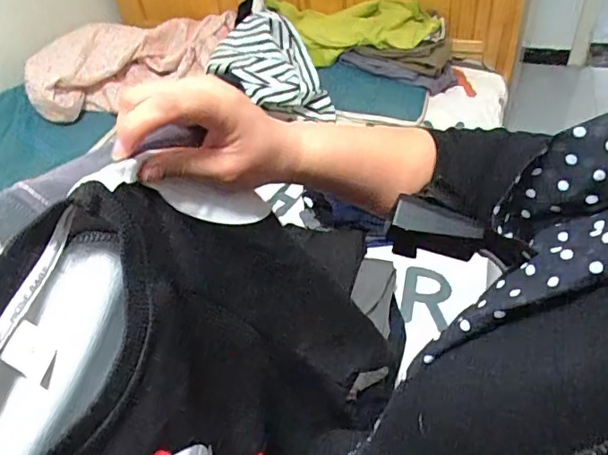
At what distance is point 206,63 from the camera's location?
1.453 metres

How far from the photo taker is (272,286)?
0.398m

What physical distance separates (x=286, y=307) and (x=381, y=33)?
1274 mm

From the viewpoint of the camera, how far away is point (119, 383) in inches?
10.16

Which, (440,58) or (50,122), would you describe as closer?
(50,122)

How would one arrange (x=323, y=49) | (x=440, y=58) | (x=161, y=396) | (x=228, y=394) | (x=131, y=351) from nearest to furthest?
(x=131, y=351)
(x=161, y=396)
(x=228, y=394)
(x=323, y=49)
(x=440, y=58)

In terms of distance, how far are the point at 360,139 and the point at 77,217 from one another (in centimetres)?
20.4

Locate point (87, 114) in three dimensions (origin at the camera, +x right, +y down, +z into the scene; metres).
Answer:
(-0.598, -0.311, 1.409)

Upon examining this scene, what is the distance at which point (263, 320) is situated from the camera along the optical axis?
405 millimetres

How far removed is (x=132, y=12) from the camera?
1.846 metres

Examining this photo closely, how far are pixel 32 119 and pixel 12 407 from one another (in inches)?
52.42

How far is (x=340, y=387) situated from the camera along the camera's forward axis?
1.534ft

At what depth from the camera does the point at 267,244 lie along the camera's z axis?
14.84 inches

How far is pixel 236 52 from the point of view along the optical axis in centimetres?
131.4

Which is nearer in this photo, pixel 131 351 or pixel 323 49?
pixel 131 351

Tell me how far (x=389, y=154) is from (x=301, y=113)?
1.077 m

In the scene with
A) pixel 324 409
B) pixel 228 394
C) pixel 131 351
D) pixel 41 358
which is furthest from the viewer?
pixel 324 409

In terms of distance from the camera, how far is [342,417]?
1.550ft

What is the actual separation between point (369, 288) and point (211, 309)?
71.4 centimetres

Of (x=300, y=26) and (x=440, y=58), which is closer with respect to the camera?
(x=300, y=26)

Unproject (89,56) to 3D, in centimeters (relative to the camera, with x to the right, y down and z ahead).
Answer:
(-56.5, -44.9, 133.5)

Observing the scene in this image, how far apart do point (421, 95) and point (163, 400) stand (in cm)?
148.9

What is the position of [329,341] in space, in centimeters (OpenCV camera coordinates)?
(2.2, 9.8, 45.2)
